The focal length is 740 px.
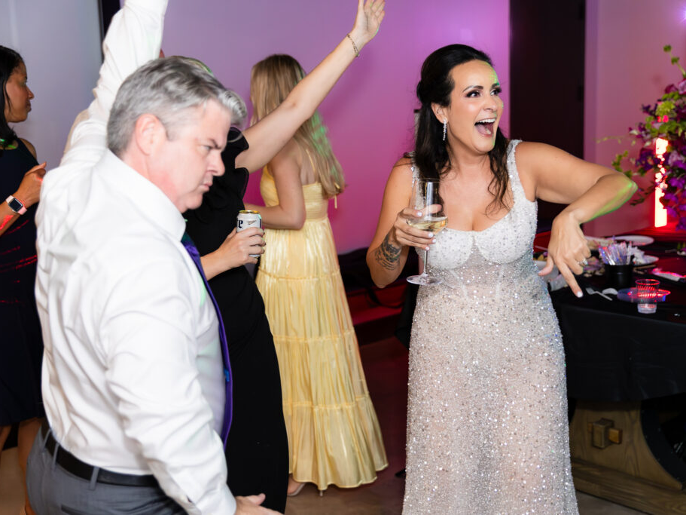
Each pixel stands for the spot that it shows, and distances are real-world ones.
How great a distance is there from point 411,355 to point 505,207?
0.54m

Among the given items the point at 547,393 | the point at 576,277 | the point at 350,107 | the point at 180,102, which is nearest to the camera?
the point at 180,102

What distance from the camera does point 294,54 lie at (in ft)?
16.1

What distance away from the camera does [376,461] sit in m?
3.33

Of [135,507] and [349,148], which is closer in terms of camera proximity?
[135,507]

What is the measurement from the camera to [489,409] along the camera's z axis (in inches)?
85.8

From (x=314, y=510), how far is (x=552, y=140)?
5034 mm

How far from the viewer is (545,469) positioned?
2.08 metres

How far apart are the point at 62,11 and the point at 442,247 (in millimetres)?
2588

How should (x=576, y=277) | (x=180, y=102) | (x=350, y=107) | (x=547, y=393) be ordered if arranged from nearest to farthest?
(x=180, y=102)
(x=547, y=393)
(x=576, y=277)
(x=350, y=107)

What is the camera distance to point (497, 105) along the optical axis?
217 centimetres

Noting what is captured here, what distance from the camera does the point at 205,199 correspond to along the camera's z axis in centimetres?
187

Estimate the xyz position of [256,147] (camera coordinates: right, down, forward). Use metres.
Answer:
(-0.23, -0.29, 1.93)

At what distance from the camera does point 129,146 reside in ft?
3.81

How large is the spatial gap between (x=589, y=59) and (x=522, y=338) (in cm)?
571

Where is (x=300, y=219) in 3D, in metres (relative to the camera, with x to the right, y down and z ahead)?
(-0.18, -0.16, 3.13)

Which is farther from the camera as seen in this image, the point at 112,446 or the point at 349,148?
the point at 349,148

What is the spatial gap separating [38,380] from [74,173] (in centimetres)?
168

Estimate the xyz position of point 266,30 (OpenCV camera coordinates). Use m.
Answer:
(-0.49, -1.45, 4.74)

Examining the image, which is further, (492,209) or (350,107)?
(350,107)

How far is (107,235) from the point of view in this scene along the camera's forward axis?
111cm

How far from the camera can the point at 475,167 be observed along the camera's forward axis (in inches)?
90.7

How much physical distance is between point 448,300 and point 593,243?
5.10 feet
